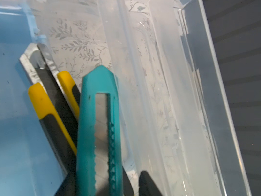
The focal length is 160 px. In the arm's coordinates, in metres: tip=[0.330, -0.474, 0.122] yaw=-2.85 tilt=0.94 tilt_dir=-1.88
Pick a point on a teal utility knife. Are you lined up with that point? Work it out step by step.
Teal utility knife: pixel (88, 131)
Going straight down, the gripper lands at: (105, 182)
Offset right in the picture ~ -0.014 m
Offset up in the picture ~ 0.027 m
Picture right, in the arm's axes = (cos(yaw), sin(yaw)) = (cos(-2.85), sin(-2.85)) = (-0.958, -0.287)
Picture up, in the arm's axes = (-sin(yaw), cos(yaw)) = (0.287, -0.958)
Move = offset right * picture right + offset up * picture up = -0.014 * (-0.958, -0.287) + 0.027 * (0.287, -0.958) = (0.021, -0.022) m
Goal = tip + move = (0.330, -0.474) + (0.021, -0.022) = (0.351, -0.496) m
Length of the move = sqrt(0.021**2 + (-0.022)**2) = 0.030 m
Lined up (within 0.02 m)? 0.030 >= 0.02, so no
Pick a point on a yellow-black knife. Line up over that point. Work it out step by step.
Yellow-black knife: pixel (48, 113)
Going straight down, the gripper lands at: (105, 182)
Offset right in the picture ~ -0.032 m
Offset up in the picture ~ 0.037 m
Picture right, in the arm's axes = (cos(yaw), sin(yaw)) = (cos(-2.85), sin(-2.85)) = (-0.958, -0.287)
Picture up, in the arm's axes = (-sin(yaw), cos(yaw)) = (0.287, -0.958)
Move = offset right * picture right + offset up * picture up = -0.032 * (-0.958, -0.287) + 0.037 * (0.287, -0.958) = (0.041, -0.026) m
Goal = tip + move = (0.330, -0.474) + (0.041, -0.026) = (0.371, -0.500) m
Length of the move = sqrt(0.041**2 + (-0.026)**2) = 0.049 m
Lined up before the move (within 0.02 m)? 0.049 >= 0.02, so no
